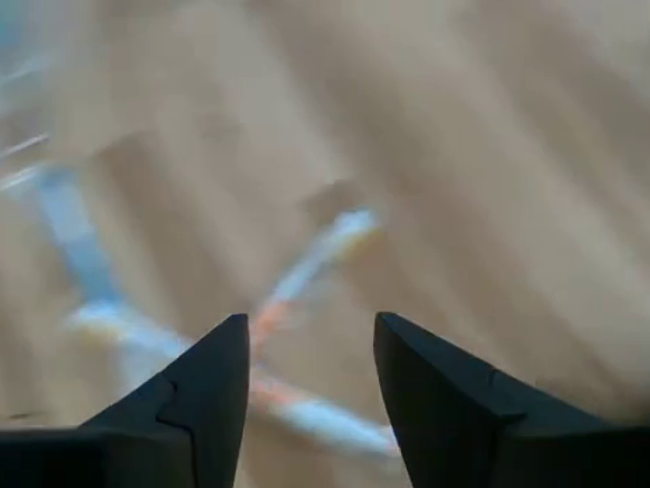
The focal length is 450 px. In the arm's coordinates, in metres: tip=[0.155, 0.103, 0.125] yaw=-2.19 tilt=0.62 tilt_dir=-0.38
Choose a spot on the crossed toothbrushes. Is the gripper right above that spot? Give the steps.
Crossed toothbrushes: at (302, 274)
Spot straight below the gripper: (340, 346)
Gap right in the picture ≈ -0.020 m
Gap up in the picture ≈ 0.040 m
Picture right, in the arm's axes = (cos(yaw), sin(yaw)) = (cos(-2.19), sin(-2.19)) = (-0.580, -0.814)
Picture up, in the arm's axes = (-sin(yaw), cos(yaw)) = (0.814, -0.580)
Move = gap right × picture right + gap up × picture up = -0.020 × (-0.580, -0.814) + 0.040 × (0.814, -0.580) = (0.044, -0.007) m
Goal = tip + move = (0.155, 0.103) + (0.044, -0.007) = (0.199, 0.096) m
Length of the move = √(0.044² + (-0.007)²) = 0.045 m
Lined up (within 0.02 m)? 0.045 ≥ 0.02, so no
